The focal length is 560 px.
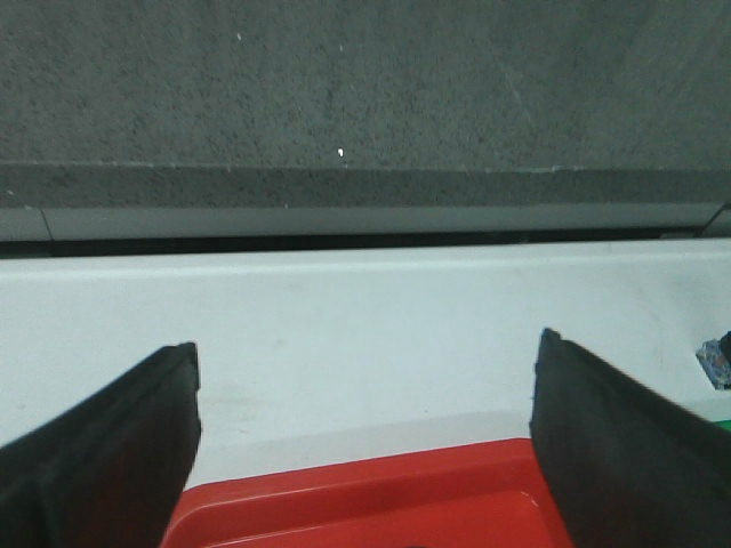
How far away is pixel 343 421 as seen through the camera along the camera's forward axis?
0.382 meters

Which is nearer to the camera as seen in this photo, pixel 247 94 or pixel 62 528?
pixel 62 528

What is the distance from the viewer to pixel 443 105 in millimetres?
482

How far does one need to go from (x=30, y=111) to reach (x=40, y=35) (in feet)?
0.316

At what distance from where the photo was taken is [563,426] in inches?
3.80

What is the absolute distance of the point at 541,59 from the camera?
561mm

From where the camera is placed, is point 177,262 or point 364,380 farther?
point 177,262

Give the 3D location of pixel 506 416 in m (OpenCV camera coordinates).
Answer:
(0.101, 0.120, 0.404)

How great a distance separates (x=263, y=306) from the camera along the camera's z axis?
434 millimetres

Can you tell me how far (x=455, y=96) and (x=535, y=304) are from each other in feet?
0.635

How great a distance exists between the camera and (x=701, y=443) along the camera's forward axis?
0.230 ft

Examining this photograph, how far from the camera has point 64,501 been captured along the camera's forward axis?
65mm

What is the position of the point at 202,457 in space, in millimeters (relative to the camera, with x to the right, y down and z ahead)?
(-103, 131, 353)

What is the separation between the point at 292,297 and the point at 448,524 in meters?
0.196

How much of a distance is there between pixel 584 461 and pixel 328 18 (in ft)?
1.733

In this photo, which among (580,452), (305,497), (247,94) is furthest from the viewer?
(247,94)

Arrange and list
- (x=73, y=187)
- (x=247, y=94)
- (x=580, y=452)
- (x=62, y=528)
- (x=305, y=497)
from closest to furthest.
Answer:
1. (x=62, y=528)
2. (x=580, y=452)
3. (x=305, y=497)
4. (x=73, y=187)
5. (x=247, y=94)

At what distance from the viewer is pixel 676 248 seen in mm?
552

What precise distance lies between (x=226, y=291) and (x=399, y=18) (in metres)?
0.329

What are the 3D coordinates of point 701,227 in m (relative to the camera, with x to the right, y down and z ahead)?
(0.337, -0.021, 0.567)

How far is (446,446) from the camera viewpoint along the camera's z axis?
38.1cm

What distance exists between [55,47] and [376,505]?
0.410 metres
